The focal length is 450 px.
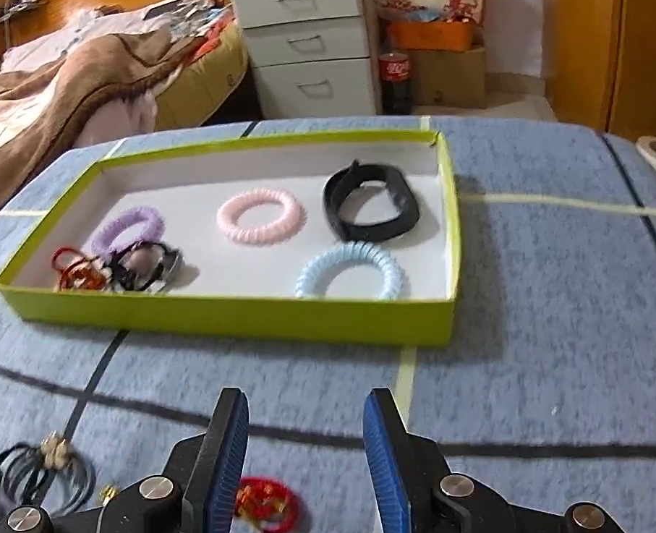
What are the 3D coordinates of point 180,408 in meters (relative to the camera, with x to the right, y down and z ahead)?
(-0.066, 0.064, 0.185)

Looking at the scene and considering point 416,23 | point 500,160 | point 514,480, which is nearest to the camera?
point 514,480

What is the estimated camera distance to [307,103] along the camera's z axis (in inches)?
53.54

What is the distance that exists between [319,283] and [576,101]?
1.188 m

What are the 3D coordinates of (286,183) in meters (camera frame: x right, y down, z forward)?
(-0.029, -0.059, 0.309)

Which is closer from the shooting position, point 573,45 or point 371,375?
point 371,375

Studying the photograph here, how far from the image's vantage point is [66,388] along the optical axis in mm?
201

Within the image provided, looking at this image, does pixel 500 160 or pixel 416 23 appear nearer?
pixel 500 160

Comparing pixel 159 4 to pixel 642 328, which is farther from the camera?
pixel 159 4

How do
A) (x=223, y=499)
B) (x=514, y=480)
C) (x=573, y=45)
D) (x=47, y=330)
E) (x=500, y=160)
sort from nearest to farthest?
1. (x=223, y=499)
2. (x=514, y=480)
3. (x=47, y=330)
4. (x=500, y=160)
5. (x=573, y=45)

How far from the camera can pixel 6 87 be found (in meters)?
1.297

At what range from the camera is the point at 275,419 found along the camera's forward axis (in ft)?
0.584

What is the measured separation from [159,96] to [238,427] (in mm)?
1039

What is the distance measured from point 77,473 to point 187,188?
0.738ft

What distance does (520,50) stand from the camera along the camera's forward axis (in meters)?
1.458

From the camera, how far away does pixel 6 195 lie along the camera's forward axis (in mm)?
583

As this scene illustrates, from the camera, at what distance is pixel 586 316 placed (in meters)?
0.192

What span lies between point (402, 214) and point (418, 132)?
0.071 meters

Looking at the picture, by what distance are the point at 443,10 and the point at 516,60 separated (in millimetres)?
393

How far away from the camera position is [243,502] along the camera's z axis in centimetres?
14.3

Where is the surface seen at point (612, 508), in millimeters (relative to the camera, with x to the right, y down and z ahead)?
(110, 89, 124)

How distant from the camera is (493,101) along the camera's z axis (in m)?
1.517

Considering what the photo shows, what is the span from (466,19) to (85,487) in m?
1.590
